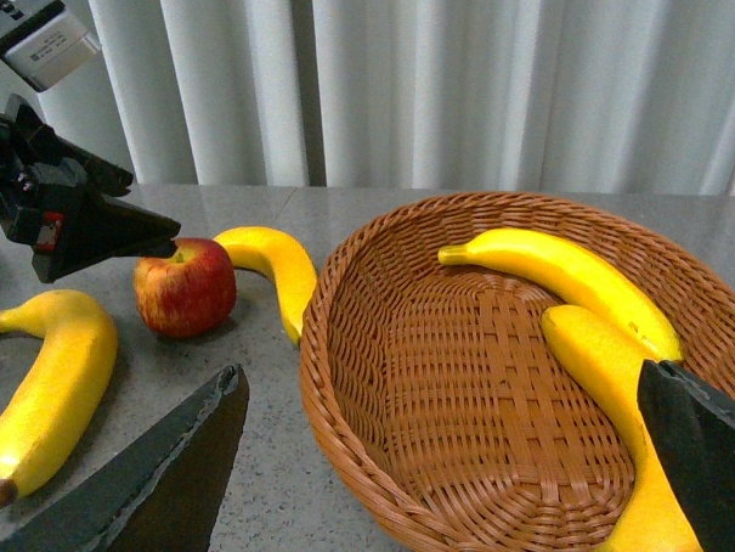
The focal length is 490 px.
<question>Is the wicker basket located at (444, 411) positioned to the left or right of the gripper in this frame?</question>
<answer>right</answer>
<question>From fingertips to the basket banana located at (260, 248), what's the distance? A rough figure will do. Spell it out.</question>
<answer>thirty-four centimetres</answer>
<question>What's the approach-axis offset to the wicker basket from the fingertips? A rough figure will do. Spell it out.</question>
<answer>thirteen centimetres</answer>
